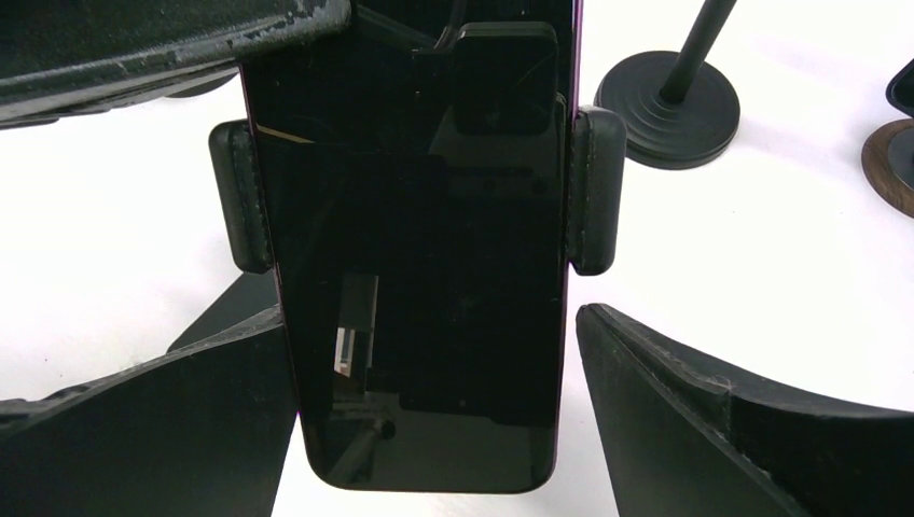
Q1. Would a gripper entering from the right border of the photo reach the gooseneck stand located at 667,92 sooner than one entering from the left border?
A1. yes

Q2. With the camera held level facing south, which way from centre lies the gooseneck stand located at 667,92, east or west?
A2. west

